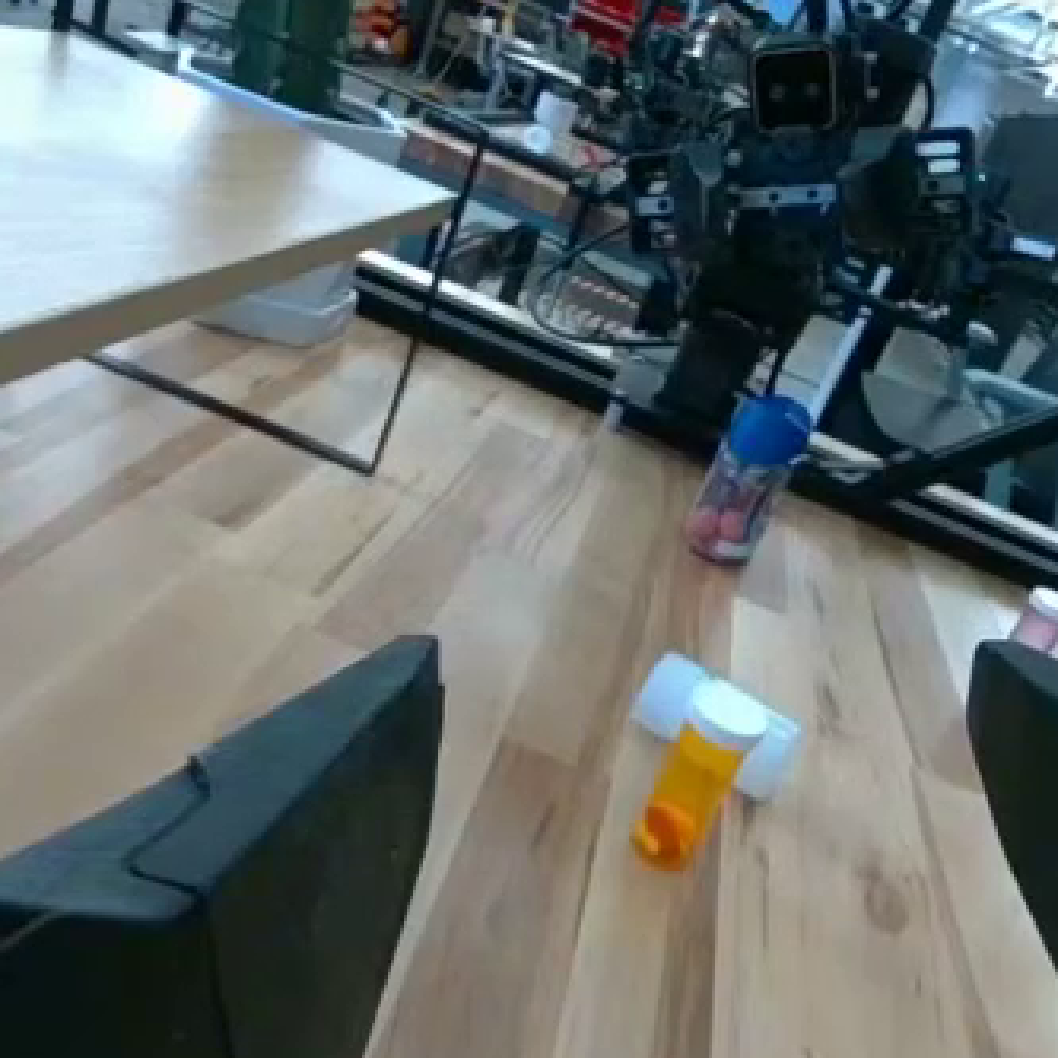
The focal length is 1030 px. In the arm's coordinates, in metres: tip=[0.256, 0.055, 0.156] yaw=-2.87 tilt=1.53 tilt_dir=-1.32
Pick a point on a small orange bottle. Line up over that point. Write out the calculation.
Small orange bottle: pixel (725, 725)
Where the gripper would land: below the picture
Gap right in the picture ≈ 0.063 m
Gap up in the picture ≈ 0.182 m
Picture right, in the arm's axes = (cos(yaw), sin(yaw)) = (cos(-2.87), sin(-2.87)) = (-0.963, -0.268)
Picture up, in the arm's axes = (-sin(yaw), cos(yaw)) = (0.268, -0.963)
Move = gap right * picture right + gap up * picture up = 0.063 * (-0.963, -0.268) + 0.182 * (0.268, -0.963) = (-0.012, -0.192) m
New position = tip + move = (0.256, 0.055) + (-0.012, -0.192) = (0.244, -0.137) m
Length of the move = sqrt((-0.012)^2 + (-0.192)^2) = 0.192 m
Already lined up (within 0.02 m)? 0.192 >= 0.02, so no
